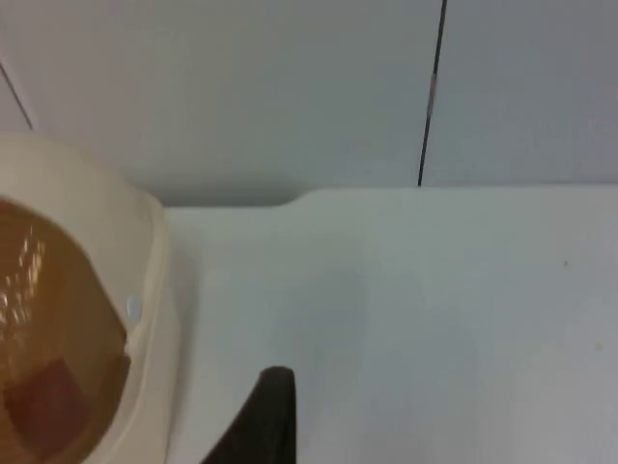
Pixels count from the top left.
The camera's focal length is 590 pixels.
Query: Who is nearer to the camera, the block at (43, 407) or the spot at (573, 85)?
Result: the block at (43, 407)
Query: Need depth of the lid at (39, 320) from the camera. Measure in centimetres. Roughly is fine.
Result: about 31 centimetres
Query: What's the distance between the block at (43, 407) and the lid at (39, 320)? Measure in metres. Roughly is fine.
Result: about 0.05 metres
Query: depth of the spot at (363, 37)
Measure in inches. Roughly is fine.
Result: about 20 inches
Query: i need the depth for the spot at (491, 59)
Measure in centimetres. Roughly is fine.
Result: about 52 centimetres
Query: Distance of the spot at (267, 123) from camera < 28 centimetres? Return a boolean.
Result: false
